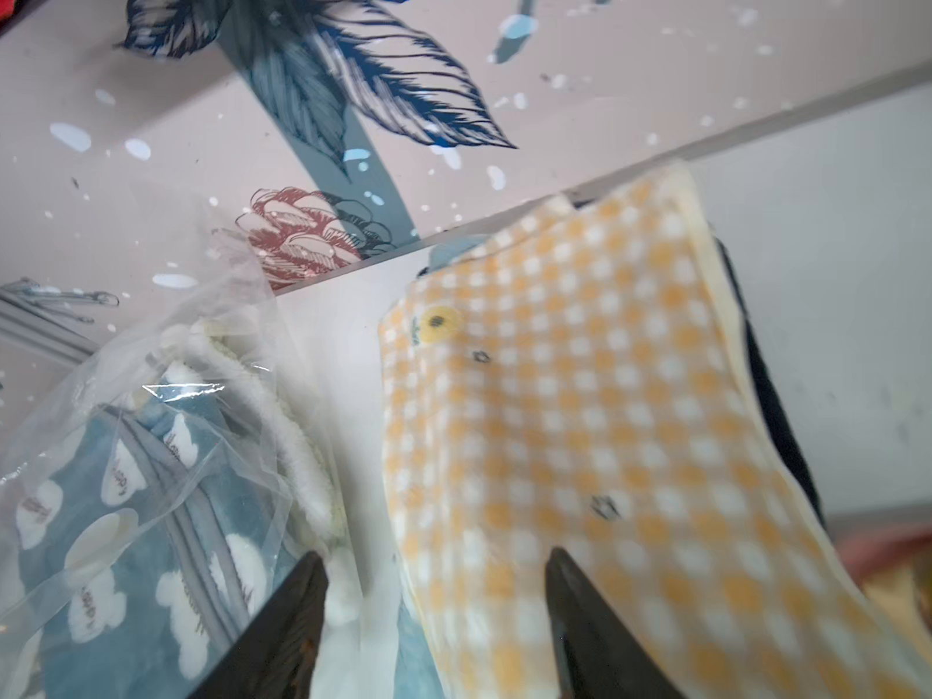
How far laterally do the gripper fingers have to travel to be aligned with the yellow checked cloth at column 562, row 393 (cm)? -> 8.2 to the right
Along the tool's pointing axis, how far past the tip is the yellow checked cloth (cm)? Leave out the unit. -> 14.4
